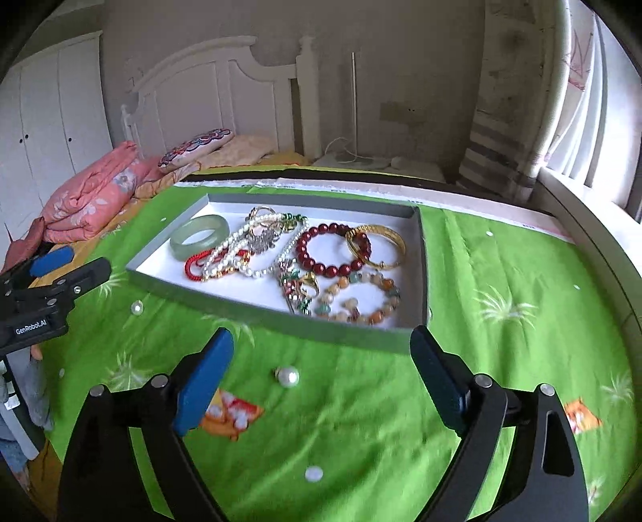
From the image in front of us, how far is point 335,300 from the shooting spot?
203 mm

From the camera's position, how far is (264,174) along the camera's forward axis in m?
0.450

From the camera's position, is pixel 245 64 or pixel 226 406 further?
pixel 245 64

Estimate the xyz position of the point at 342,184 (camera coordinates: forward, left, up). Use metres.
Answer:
(0.389, -0.031, 0.131)

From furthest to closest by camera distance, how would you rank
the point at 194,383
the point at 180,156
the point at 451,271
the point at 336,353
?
the point at 180,156 > the point at 451,271 > the point at 336,353 > the point at 194,383

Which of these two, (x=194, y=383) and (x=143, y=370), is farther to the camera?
(x=143, y=370)

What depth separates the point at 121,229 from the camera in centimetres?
34.0

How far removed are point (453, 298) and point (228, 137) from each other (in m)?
1.101

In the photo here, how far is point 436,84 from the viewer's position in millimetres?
701

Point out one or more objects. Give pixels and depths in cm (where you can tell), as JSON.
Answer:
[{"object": "tray", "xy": [421, 257], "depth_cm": 20.6}, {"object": "green cloth", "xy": [501, 361], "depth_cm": 14.4}, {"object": "jade bangle", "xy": [199, 239]}]

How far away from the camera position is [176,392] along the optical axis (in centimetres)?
6.1

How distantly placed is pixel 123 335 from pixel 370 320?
233 millimetres

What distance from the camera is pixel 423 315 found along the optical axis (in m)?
0.159

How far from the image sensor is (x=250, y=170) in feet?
1.579

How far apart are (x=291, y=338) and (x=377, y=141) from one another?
39.13 inches

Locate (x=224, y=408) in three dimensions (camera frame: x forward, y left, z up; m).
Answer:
(0.137, 0.066, -0.096)

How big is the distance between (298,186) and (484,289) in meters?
0.311

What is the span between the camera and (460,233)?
0.275 meters
